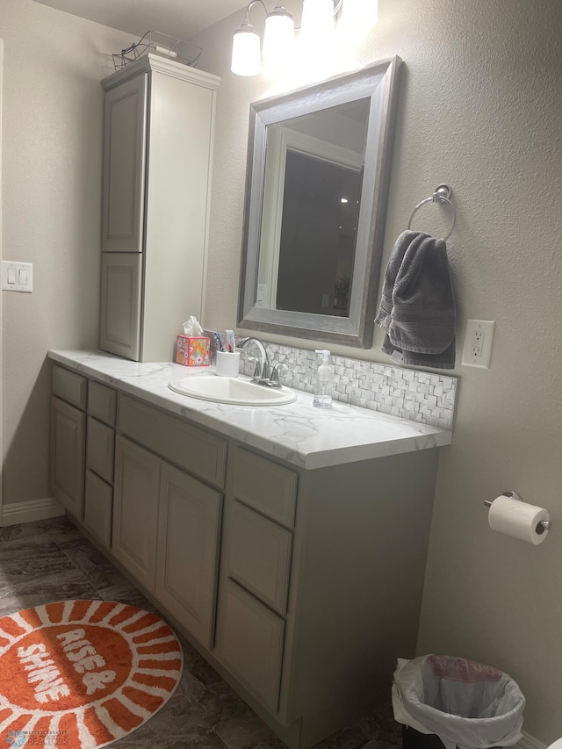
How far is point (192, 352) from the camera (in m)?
2.471
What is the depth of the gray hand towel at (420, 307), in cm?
155.1
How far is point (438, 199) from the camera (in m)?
1.604
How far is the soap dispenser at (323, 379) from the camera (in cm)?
180.7
